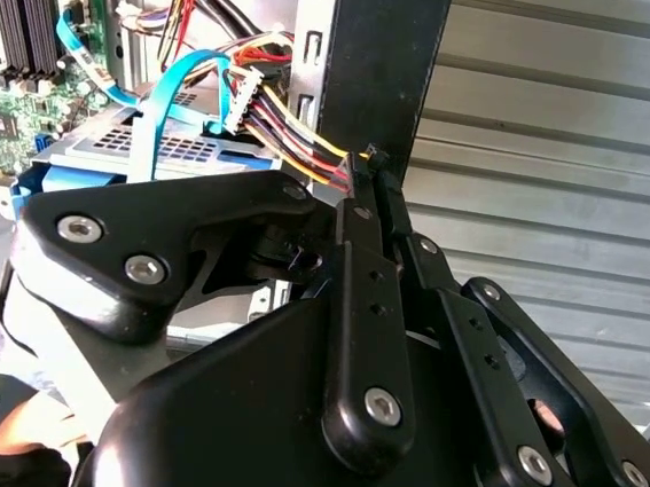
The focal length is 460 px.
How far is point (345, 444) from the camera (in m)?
0.061
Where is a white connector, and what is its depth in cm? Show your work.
Position in the image: (249, 84)
Edges: (227, 129), (256, 70)
Size in the image = sqrt((256 - 227)^2 + (129 - 70)^2) = 66 px
Physical size ≈ 2.3 cm
Depth = focal length * physical size / size in the image = 460 * 2.3 / 66 = 16.0 cm
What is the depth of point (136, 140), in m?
0.159
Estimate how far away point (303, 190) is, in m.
0.122
